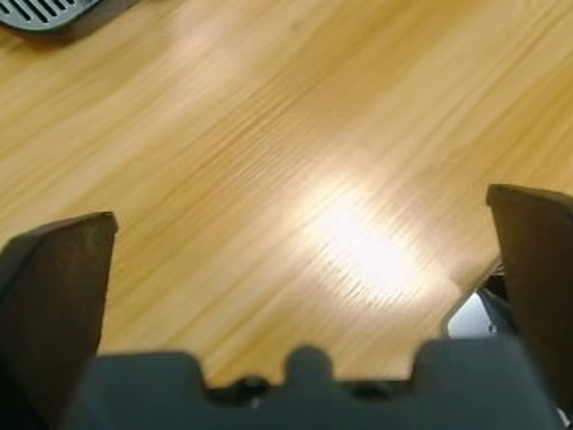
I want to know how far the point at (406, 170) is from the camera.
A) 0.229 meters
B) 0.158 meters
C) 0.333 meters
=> C)
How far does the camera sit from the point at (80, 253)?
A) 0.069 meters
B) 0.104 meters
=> B)
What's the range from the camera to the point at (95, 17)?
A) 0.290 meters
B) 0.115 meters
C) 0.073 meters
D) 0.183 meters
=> A)
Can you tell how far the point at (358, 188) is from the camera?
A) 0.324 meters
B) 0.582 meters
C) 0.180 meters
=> A)
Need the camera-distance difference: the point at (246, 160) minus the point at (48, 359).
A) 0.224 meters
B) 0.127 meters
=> A)
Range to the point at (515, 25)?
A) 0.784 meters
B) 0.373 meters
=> B)
